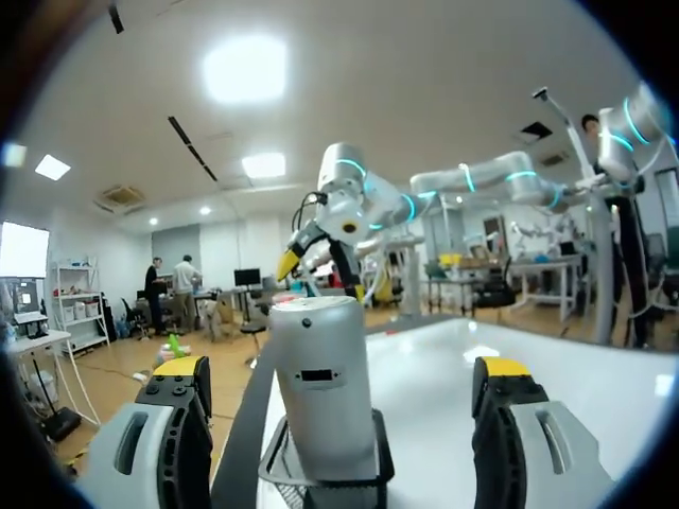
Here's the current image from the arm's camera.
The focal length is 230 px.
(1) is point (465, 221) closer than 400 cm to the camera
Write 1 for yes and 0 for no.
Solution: 0
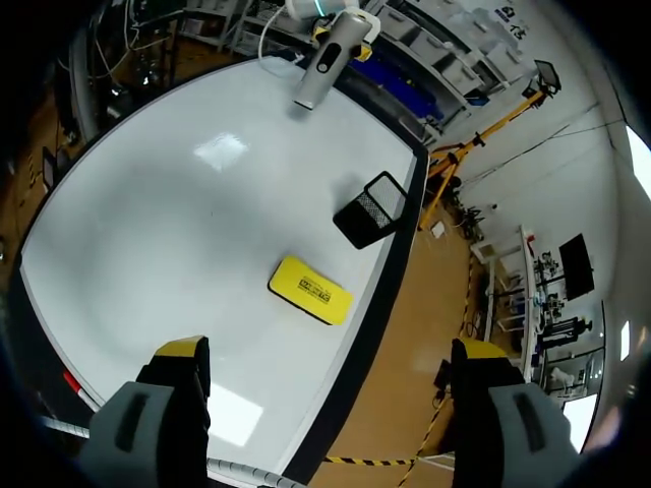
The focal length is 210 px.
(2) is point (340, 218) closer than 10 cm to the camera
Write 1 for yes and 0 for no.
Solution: 0
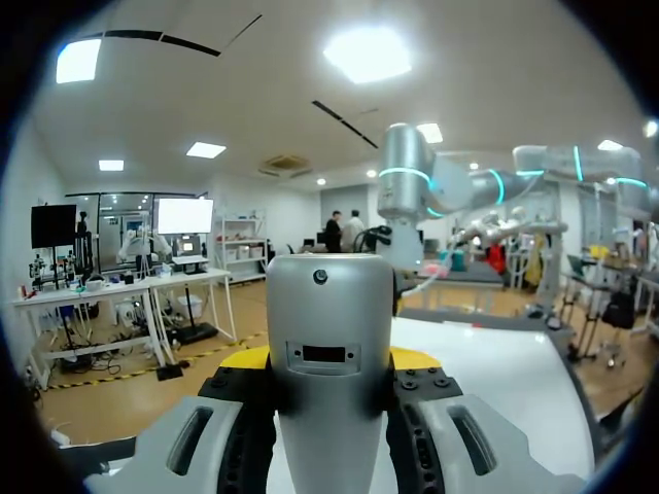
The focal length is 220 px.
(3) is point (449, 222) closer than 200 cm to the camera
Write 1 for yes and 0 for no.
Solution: 0
